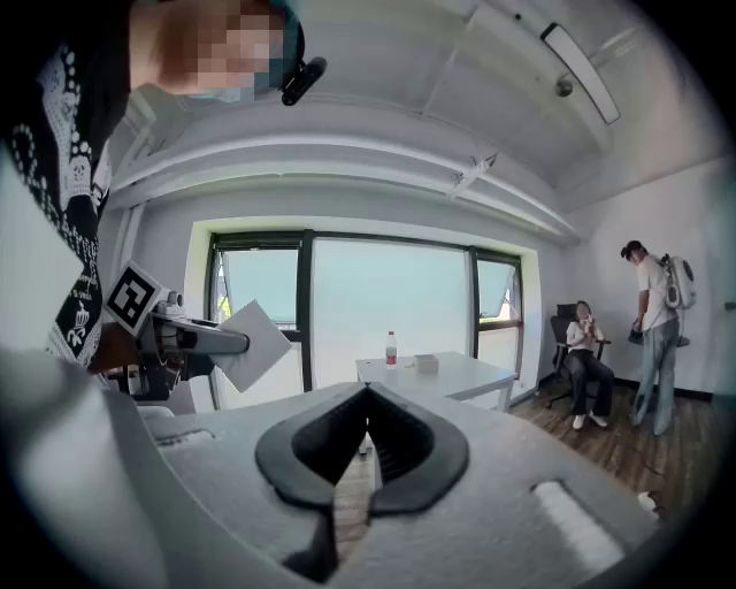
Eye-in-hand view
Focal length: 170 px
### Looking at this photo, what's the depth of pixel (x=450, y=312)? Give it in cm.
around 173 cm

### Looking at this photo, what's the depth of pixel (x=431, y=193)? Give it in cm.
around 125 cm

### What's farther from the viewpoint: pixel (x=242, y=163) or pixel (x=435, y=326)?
pixel (x=435, y=326)

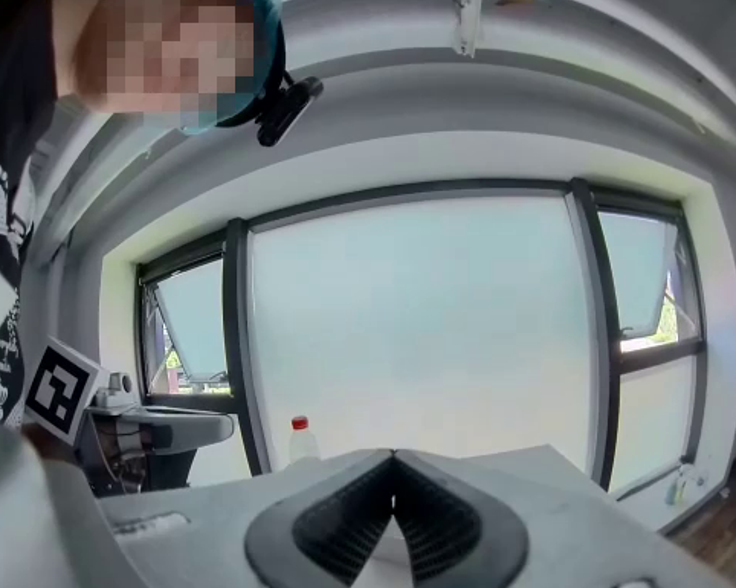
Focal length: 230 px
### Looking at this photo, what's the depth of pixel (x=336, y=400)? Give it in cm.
around 94 cm

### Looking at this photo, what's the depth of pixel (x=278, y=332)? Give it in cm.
around 105 cm

